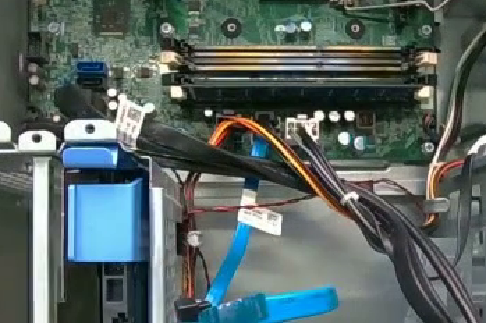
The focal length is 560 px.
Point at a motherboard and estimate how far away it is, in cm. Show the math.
Pixel: (201, 14)
Opposite edges: (31, 32), (436, 32)
Size in pixels = 436 - 31 = 405 px
Real size: about 24.1 cm
Distance from the camera = focal length * real size / size in pixels = 560 * 24.1 / 405 = 33.3 cm
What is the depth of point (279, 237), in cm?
34.8
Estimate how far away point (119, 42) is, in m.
0.328
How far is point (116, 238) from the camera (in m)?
0.187
